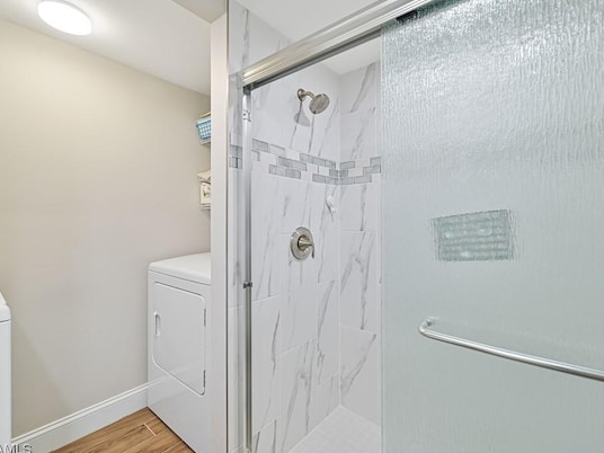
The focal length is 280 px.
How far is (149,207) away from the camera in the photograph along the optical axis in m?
1.97

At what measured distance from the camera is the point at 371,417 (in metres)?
1.83

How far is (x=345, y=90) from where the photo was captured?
197 centimetres

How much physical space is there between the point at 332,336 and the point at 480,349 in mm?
1264

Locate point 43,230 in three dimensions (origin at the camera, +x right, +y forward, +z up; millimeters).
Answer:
(-1371, 1580, -19)

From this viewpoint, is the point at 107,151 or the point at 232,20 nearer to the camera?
the point at 232,20

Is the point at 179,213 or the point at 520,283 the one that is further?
the point at 179,213

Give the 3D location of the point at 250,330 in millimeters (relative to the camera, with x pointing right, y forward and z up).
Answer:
(-243, 1389, -500)

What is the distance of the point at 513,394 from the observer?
0.74 metres

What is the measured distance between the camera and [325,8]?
134cm

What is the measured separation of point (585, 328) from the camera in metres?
0.64

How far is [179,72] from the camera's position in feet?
6.34

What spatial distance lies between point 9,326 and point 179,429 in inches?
46.0

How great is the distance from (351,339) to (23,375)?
1789 mm

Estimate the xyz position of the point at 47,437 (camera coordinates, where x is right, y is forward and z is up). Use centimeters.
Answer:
(-132, 156, -110)

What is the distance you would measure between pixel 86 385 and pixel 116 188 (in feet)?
3.81

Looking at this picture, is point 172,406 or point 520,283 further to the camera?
point 172,406

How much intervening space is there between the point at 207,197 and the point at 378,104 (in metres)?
1.37

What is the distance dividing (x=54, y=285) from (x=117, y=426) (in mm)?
907

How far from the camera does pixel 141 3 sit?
52.2 inches

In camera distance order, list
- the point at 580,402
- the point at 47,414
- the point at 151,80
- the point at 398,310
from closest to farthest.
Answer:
the point at 580,402 → the point at 398,310 → the point at 47,414 → the point at 151,80

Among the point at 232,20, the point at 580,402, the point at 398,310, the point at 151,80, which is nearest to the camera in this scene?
the point at 580,402

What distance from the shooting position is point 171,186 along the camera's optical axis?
2.07 meters
